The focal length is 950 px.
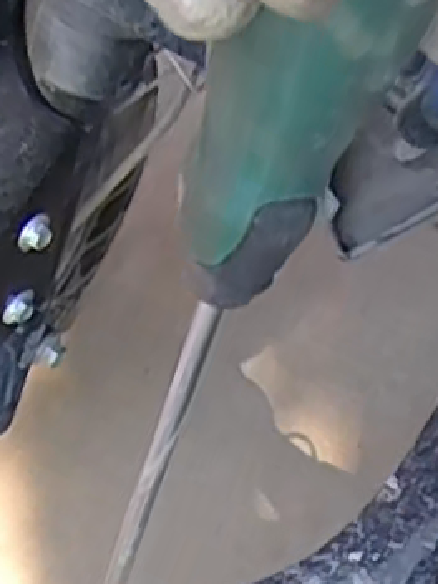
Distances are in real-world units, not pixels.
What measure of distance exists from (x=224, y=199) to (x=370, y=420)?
58.5cm

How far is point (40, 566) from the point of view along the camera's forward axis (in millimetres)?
664

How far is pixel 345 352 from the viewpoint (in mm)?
779

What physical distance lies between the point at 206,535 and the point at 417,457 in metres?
0.372

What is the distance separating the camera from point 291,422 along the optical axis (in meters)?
0.725

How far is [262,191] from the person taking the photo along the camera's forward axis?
6.35 inches

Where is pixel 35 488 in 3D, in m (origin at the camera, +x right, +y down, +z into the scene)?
(-0.133, 0.142, 0.686)

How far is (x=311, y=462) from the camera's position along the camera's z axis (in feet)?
2.316

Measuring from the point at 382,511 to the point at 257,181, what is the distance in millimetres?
215

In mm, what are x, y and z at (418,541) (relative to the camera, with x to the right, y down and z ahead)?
(71, 89, 328)

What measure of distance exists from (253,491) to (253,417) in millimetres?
62

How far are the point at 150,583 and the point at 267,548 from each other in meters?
0.091

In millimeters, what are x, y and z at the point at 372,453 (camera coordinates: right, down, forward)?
(116, 122, 706)

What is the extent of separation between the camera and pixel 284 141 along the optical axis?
0.154m

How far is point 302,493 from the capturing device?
0.685 m

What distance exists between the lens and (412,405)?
28.80 inches

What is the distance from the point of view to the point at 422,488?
33.8 centimetres
